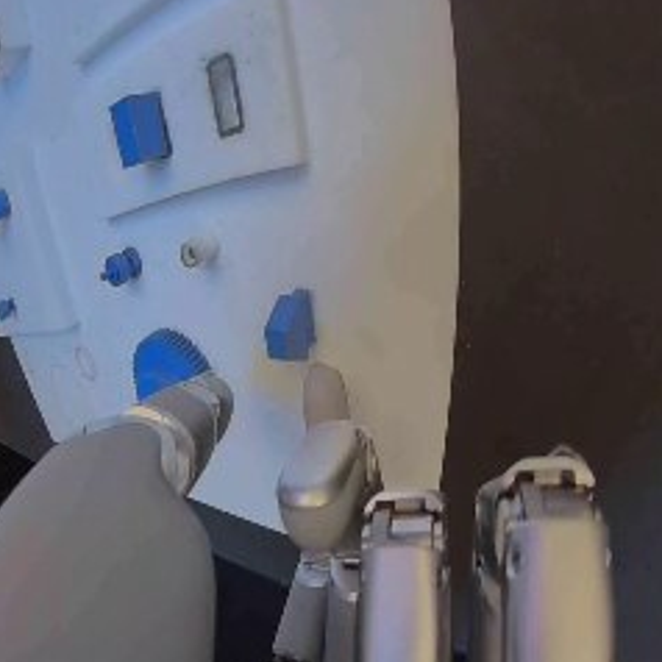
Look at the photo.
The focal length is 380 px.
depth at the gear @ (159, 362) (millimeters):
195
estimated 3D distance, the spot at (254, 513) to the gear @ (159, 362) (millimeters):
104
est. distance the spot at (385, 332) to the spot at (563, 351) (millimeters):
72
